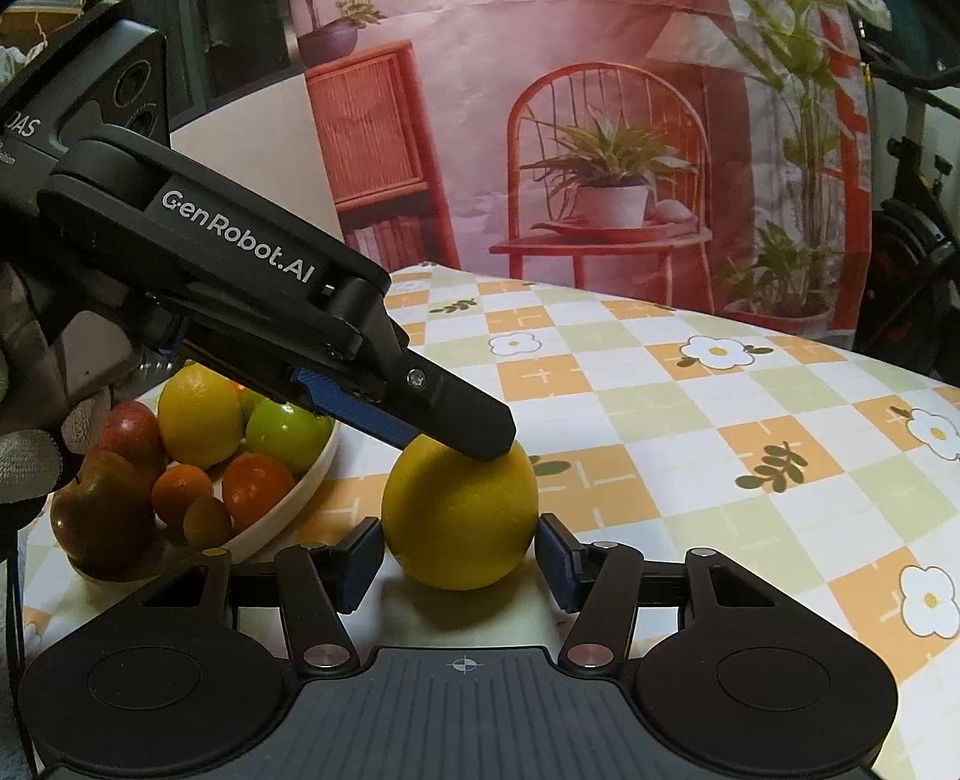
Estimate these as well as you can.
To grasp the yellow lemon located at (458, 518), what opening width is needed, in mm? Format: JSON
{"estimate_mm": 47}

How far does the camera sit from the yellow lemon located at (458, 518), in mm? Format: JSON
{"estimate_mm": 123}

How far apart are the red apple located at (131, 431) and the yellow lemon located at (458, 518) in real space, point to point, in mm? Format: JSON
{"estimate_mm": 220}

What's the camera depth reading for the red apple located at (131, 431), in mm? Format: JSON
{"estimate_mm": 218}

